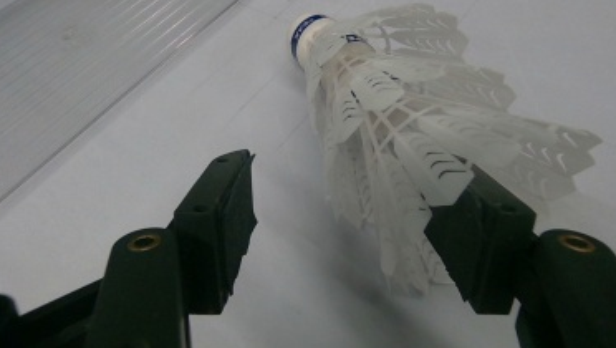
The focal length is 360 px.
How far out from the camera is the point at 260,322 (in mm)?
121

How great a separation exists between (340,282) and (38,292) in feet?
0.382

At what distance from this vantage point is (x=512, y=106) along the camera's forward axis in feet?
0.494

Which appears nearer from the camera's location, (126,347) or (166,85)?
(126,347)

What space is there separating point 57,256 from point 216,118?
87mm

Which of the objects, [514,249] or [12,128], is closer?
[514,249]

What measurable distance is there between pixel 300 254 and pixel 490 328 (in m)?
0.065

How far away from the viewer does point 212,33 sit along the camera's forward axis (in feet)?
0.674

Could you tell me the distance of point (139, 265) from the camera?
0.205 feet

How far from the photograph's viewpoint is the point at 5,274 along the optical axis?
14.5 centimetres

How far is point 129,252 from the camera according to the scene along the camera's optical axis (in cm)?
6.6

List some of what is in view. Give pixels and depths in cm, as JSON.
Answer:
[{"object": "tray", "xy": [83, 52], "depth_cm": 21.2}]

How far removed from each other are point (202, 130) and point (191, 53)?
57 millimetres

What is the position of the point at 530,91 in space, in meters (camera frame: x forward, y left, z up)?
(0.154, -0.096, 0.035)

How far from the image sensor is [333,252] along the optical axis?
0.427 ft

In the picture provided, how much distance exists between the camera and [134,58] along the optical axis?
0.202 m

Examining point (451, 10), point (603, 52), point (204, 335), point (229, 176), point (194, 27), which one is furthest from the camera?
point (194, 27)

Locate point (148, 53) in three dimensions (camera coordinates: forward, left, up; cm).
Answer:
(20.3, 9.1, 6.8)
